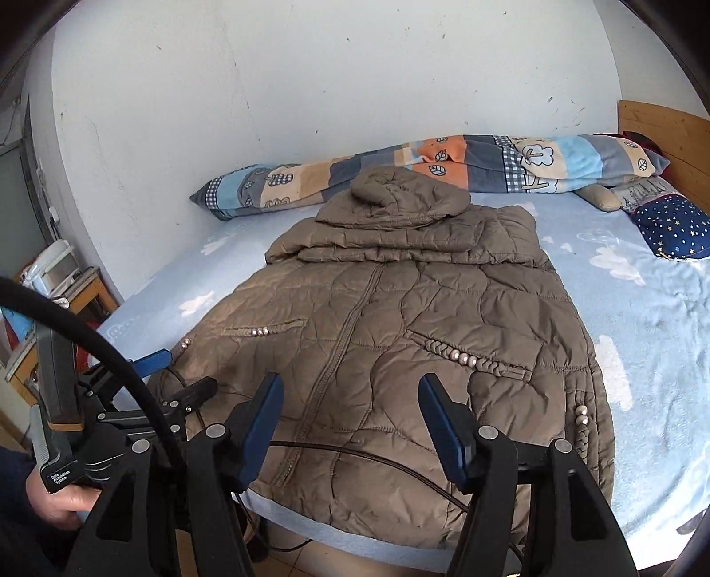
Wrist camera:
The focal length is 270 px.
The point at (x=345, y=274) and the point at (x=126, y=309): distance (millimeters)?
Somewhere around 727 mm.
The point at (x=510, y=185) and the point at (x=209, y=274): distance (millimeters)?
Somewhere around 884 mm.
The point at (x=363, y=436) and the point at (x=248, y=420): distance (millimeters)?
Somewhere around 146 mm.
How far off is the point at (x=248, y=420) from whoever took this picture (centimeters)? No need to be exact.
About 8 cm.
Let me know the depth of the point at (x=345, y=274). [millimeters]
The camera is 403 mm from the point at (x=345, y=274).
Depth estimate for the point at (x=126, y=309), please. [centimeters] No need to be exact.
It's 64 cm away.
